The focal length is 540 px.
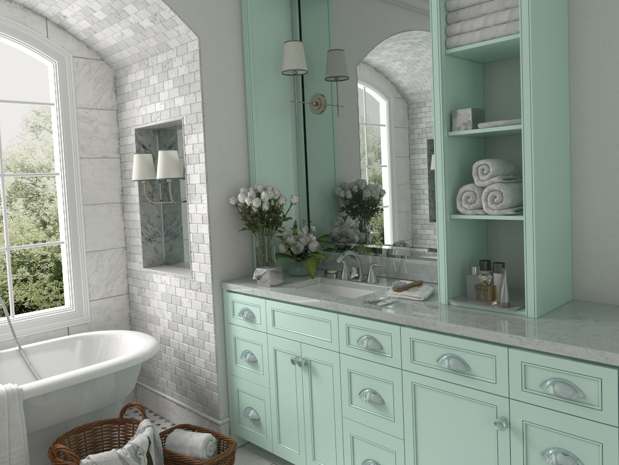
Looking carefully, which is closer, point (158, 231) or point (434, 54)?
point (434, 54)

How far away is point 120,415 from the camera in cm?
309

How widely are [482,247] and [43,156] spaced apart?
7928 mm

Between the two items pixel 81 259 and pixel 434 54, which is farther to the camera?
pixel 81 259

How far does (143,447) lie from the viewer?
107 inches

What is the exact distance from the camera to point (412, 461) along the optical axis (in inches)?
102

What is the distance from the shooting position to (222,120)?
3.60 meters

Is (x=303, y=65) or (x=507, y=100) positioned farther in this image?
(x=303, y=65)

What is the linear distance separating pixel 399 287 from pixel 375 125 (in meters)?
1.13

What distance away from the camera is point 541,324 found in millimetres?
2290

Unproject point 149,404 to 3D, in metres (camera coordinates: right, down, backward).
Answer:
(-1.29, 1.56, -4.32)

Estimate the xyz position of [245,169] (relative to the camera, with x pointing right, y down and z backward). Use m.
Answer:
(-0.45, -0.28, -3.74)

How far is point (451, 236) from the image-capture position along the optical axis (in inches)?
107

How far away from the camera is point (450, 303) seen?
2.71 meters

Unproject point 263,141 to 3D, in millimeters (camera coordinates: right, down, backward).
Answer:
(-326, -478, -3778)

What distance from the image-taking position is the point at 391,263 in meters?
3.46

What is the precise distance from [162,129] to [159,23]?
93 cm

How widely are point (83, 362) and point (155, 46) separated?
7.51 ft

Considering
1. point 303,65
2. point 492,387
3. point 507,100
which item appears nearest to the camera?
point 492,387

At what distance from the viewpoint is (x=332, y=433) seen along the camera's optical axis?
297 cm

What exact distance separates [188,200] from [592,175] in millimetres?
2453

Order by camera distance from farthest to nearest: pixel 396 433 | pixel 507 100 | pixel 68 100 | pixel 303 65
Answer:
pixel 68 100, pixel 303 65, pixel 507 100, pixel 396 433

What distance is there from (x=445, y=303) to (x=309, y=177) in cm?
159
